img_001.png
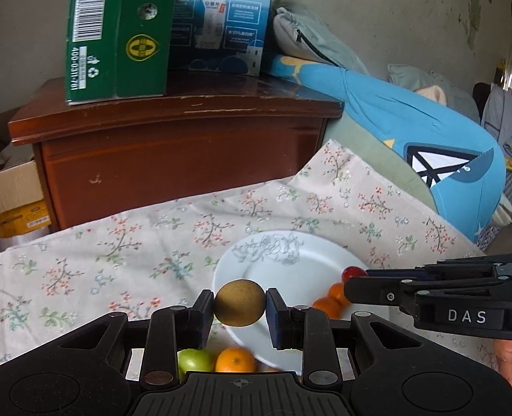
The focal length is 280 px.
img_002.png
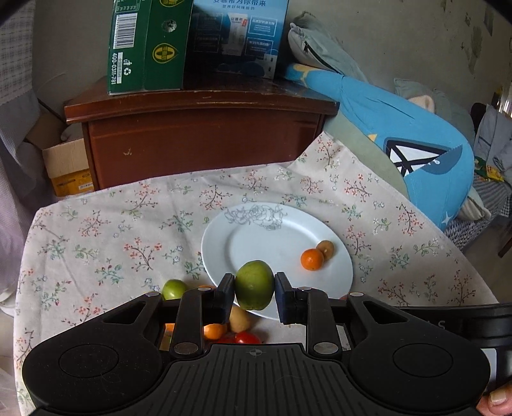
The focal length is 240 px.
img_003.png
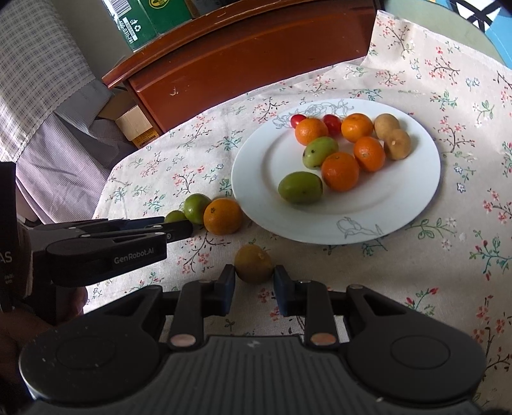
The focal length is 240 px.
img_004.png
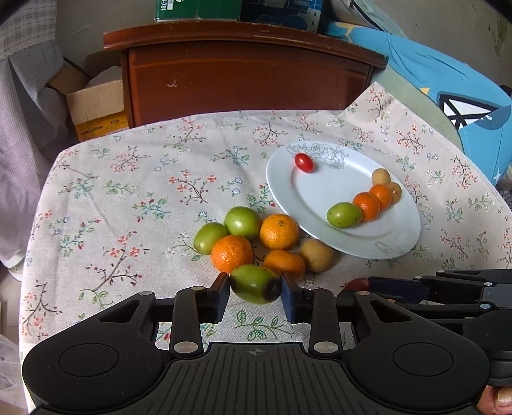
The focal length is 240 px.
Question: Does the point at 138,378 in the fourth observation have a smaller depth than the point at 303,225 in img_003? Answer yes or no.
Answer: Yes.

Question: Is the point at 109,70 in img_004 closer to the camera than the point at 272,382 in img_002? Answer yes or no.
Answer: No.

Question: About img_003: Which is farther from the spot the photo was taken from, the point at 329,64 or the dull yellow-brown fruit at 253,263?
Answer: point at 329,64

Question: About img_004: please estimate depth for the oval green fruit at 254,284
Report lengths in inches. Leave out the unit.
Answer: 5.4

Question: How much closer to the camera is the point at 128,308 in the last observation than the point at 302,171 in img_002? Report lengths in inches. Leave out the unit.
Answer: 16.4

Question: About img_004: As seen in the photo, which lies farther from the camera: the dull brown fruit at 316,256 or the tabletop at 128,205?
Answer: tabletop

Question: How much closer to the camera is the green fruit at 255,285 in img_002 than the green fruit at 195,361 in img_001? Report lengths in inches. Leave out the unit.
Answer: 2.4

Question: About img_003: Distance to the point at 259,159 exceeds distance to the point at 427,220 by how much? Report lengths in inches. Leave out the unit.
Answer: 3.9

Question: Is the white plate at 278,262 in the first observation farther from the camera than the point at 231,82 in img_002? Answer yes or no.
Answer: No.

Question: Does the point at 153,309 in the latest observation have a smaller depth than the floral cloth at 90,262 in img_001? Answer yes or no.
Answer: Yes.

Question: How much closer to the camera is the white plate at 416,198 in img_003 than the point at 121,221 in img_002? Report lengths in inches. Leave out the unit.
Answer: 6.8

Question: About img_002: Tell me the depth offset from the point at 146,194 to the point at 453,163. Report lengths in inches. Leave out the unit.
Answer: -4.6

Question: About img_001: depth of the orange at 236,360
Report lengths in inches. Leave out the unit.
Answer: 8.1

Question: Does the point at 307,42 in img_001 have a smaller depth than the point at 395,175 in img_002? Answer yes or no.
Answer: No.

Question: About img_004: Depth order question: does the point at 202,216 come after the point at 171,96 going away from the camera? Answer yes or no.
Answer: No.

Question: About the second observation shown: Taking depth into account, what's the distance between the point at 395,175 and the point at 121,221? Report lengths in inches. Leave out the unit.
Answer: 17.6

